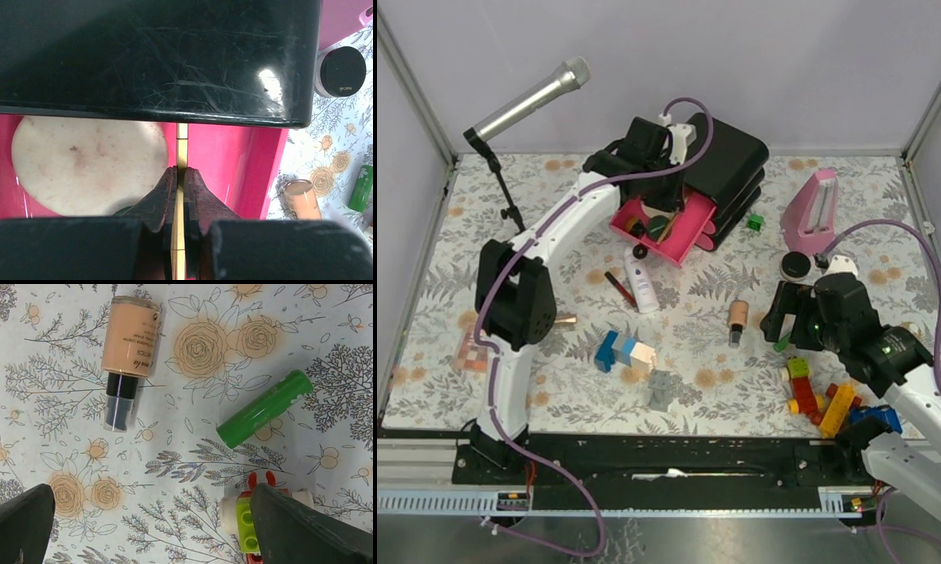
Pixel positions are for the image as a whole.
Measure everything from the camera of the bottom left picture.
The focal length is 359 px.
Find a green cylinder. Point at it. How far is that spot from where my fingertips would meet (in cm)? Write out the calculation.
Where the fingertips would meet: at (152, 491), depth ≈ 14.9 cm
Green cylinder: at (266, 408), depth ≈ 24.0 cm
Ahead = object depth − fingertip depth = 24.0 − 14.9 = 9.1 cm
Right of the fingertips ≈ 7.6 cm
Down from the fingertips ≈ -4.4 cm
Total distance = √(ahead² + right² + down²) = √(9.1² + 7.6² + (-4.4)²) = 12.6 cm
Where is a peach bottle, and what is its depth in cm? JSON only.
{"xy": [129, 347], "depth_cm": 25.0}
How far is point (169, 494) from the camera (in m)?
0.29
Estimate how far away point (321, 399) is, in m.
0.24
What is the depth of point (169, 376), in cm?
27.8
